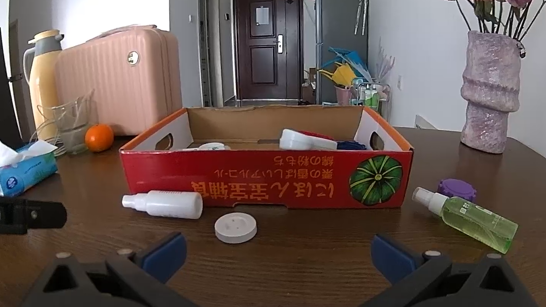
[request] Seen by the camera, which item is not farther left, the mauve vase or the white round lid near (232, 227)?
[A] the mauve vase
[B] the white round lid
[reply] [A]
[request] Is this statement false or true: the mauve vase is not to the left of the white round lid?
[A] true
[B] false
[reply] [A]
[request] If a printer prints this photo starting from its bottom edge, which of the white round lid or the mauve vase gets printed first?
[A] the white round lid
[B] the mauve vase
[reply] [A]
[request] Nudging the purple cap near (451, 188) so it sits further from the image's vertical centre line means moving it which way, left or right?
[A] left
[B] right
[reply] [B]
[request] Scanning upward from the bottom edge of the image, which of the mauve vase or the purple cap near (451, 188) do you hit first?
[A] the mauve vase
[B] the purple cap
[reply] [B]
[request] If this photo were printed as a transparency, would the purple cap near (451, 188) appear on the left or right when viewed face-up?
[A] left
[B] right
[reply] [B]
